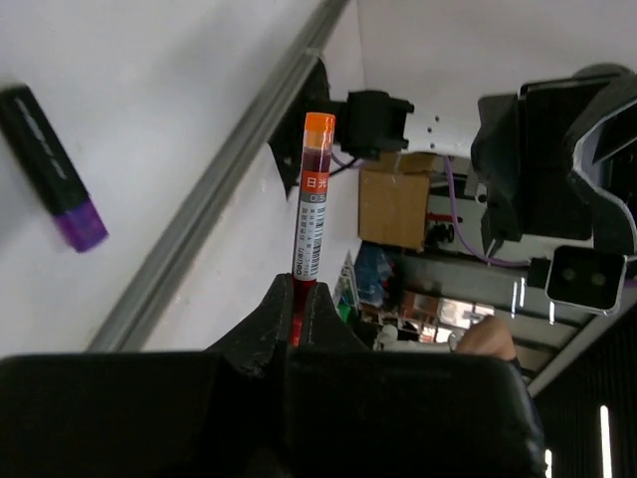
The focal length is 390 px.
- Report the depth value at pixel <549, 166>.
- About 9.4 inches
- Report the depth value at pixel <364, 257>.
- About 160.4 inches
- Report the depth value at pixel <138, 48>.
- About 11.4 inches
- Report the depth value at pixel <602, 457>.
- About 140.0 inches
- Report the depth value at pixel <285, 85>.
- About 20.6 inches
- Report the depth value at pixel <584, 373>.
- About 159.5 inches
